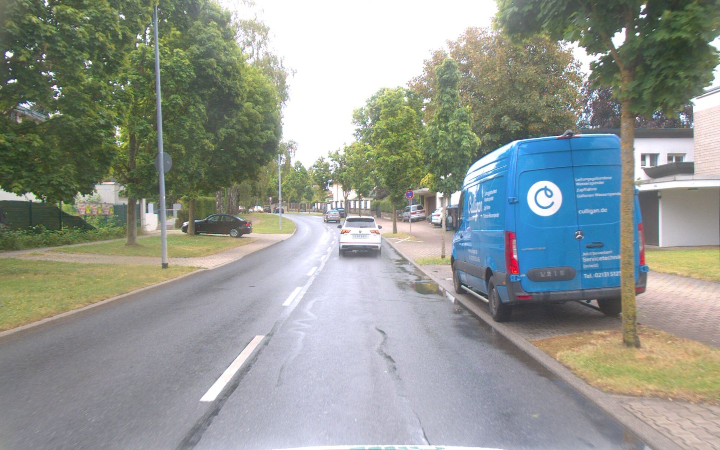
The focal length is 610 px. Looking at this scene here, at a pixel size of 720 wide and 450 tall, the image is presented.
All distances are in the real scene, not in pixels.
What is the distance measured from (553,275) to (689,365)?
243 centimetres

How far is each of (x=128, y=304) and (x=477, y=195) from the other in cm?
671

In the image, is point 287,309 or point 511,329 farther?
point 287,309

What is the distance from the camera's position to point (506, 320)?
9325mm

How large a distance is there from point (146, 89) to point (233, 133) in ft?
27.7

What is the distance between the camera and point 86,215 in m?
30.4

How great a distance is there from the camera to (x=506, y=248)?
860 centimetres

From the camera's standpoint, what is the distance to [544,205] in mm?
8290

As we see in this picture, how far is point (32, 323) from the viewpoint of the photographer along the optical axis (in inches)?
339

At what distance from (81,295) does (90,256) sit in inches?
455

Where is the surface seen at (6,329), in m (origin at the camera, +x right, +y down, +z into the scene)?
(-4.84, 1.38, 8.16)

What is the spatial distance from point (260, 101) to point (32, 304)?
24223 mm

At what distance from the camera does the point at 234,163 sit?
105ft

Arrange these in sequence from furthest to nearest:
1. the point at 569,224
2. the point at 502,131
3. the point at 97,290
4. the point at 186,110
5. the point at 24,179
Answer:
the point at 502,131 → the point at 186,110 → the point at 24,179 → the point at 97,290 → the point at 569,224

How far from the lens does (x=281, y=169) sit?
175 feet

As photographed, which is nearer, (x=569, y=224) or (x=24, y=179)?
(x=569, y=224)

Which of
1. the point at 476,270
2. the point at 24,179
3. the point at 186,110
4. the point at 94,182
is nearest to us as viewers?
the point at 476,270

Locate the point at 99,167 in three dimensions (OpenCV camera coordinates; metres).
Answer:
(-7.05, -1.36, 16.05)

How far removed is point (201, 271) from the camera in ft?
57.7

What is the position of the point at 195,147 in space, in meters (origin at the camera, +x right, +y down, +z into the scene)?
(-6.86, -2.86, 24.47)

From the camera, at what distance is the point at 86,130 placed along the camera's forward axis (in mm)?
14541

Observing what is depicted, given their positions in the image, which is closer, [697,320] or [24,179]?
[697,320]

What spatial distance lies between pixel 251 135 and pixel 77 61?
19.1 m
